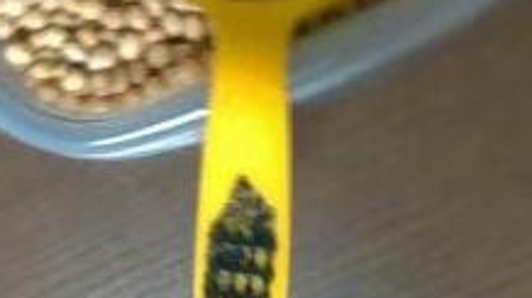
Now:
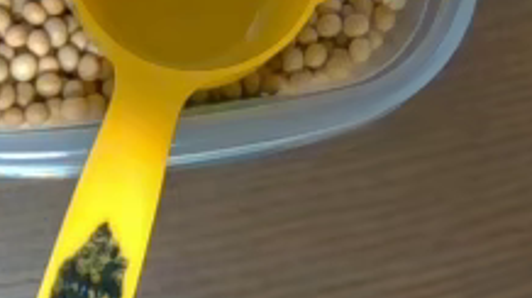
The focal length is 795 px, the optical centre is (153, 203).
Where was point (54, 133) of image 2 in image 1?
[177, 100]
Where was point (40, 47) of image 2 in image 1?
[141, 22]
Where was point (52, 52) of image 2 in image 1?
[154, 23]
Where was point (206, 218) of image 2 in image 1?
[364, 144]
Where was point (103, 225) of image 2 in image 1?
[241, 179]
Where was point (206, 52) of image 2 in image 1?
out of view
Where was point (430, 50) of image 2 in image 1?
out of view
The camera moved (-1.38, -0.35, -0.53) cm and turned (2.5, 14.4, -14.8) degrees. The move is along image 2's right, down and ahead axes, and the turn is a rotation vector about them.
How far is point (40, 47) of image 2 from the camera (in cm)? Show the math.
In image 1: (141, 22)
Lens distortion: small
Without the rotation = (141, 22) rotated by (-2.5, -14.4, 14.8) degrees = (-17, 30)
Disparity in x = -17 - 40 = -57 px
Pixels from centre = -17 - 153 = -170 px
Depth = (focal length * move right - pixels from centre * move ahead) / disparity = (795 * (-1.38) - (-170) * (-0.53)) / (-57) = (-1097.1 - 90.1) / (-57) = -1187.2 / (-57) = 20.8 cm
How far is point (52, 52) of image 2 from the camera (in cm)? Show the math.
In image 1: (154, 23)
Lens distortion: small
Without the rotation = (154, 23) rotated by (-2.5, -14.4, 14.8) degrees = (-4, 35)
Disparity in x = -4 - 52 = -56 px
Pixels from centre = -4 - 153 = -157 px
Depth = (focal length * move right - pixels from centre * move ahead) / disparity = (795 * (-1.38) - (-157) * (-0.53)) / (-56) = (-1097.1 - 83.21) / (-56) = -1180.31 / (-56) = 21.1 cm
